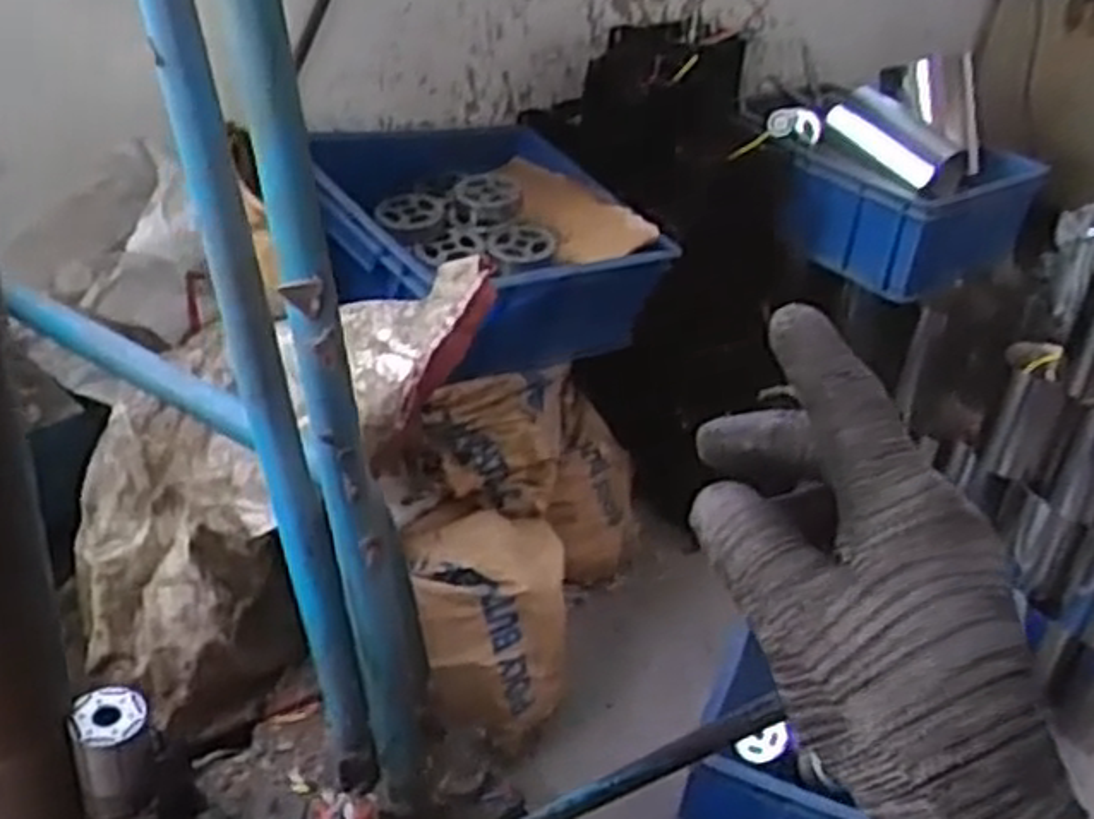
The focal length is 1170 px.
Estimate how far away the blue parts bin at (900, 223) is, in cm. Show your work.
Edges: (789, 185), (1045, 184)
Physical span ≈ 35.2 cm
Apparent span = √((1045 − 789)² + (185 − 184)²) = 256 px
Depth = focal length × physical span ÷ apparent span = 1170 × 35.2 ÷ 256 = 160.9 cm
